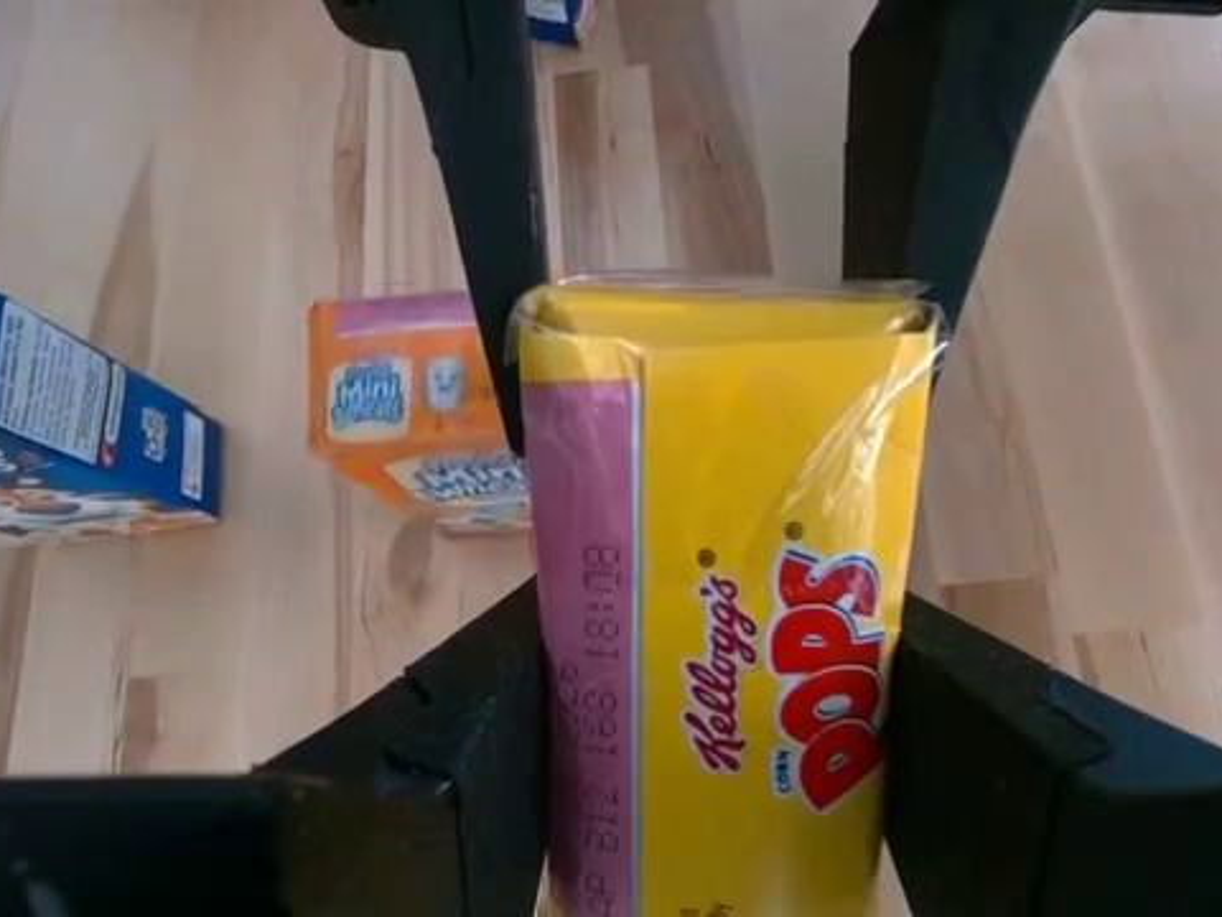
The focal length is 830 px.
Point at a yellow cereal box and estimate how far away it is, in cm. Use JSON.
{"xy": [724, 406], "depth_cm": 7.9}
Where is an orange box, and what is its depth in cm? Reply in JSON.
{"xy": [406, 431], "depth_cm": 20.4}
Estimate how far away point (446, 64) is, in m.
0.090
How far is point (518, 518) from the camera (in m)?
0.294
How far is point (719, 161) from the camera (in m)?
0.364
